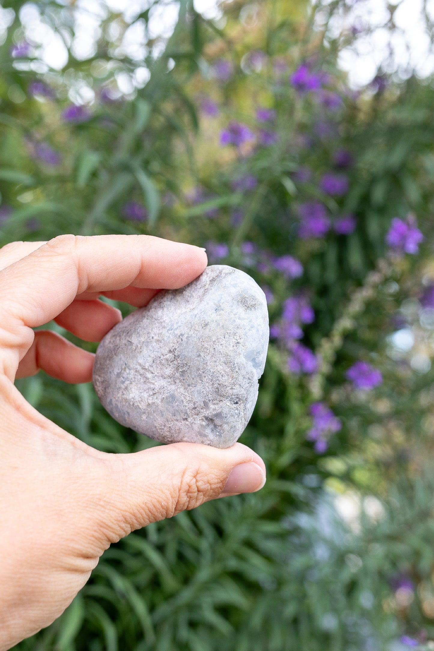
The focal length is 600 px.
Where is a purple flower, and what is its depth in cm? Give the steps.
Location: (322, 425)
Edge pixels: (321, 454), (323, 403)
Apparent span = √((323 - 321)² + (454 - 403)²) = 51 px
Physical span ≈ 3.4 cm
Distance = focal length · physical span / apparent span = 600 · 3.4 / 51 = 40.0 cm
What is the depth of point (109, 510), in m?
0.208
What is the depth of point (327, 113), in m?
0.510
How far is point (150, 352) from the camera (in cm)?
24.7
